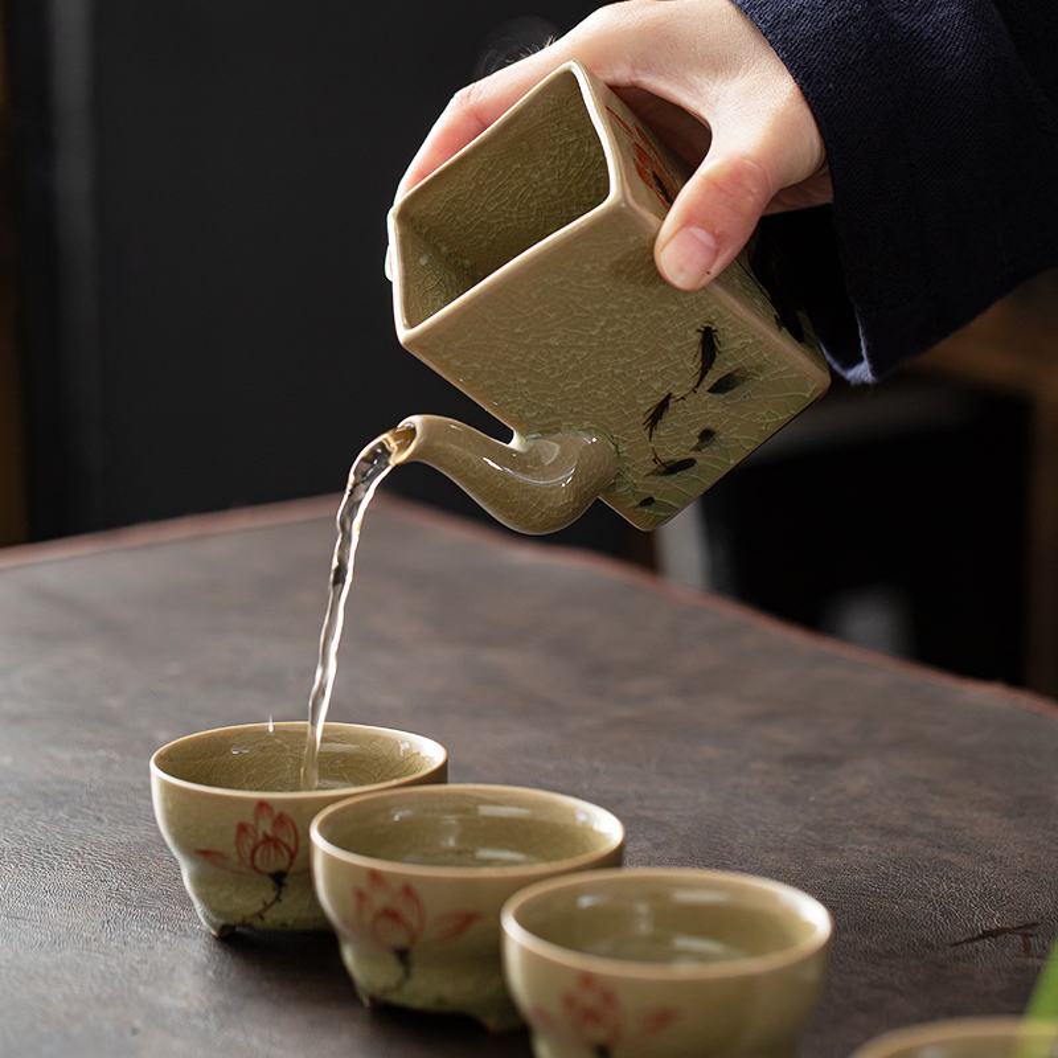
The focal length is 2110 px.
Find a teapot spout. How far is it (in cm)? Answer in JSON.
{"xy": [513, 471], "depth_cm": 50.6}
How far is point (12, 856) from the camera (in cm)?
52.4
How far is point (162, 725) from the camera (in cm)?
63.0
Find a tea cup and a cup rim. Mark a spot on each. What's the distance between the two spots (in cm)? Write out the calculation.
Tea cup: at (446, 885), depth ~ 41.8 cm
Cup rim: at (667, 968), depth ~ 39.1 cm
Gap across the image ~ 4.3 cm
Depth gap = 41.8 - 39.1 = 2.7 cm
Straight-line distance = sqrt(gap across the image**2 + depth gap**2) = sqrt(4.3**2 + 2.7**2) = 5.1 cm
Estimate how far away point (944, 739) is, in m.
0.616
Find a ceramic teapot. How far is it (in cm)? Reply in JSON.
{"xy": [583, 320], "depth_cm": 49.9}
